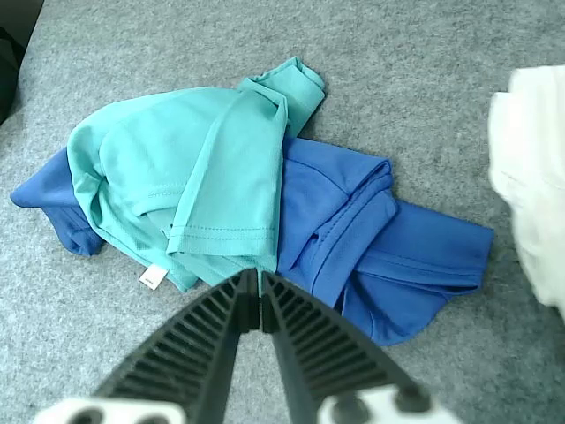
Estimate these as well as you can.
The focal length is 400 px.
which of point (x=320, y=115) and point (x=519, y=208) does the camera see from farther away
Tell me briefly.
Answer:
Point (x=320, y=115) lies farther out.
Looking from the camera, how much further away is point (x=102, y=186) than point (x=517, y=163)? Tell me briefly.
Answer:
Estimated 78 millimetres.
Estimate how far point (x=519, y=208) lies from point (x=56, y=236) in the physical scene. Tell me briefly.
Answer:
Best guess: 365 millimetres.
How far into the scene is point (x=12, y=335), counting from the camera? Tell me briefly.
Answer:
Its depth is about 345 millimetres.
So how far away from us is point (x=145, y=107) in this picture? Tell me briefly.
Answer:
It's roughly 302 millimetres from the lens.
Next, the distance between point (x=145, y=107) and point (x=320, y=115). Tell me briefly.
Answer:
Around 134 millimetres, point to point.
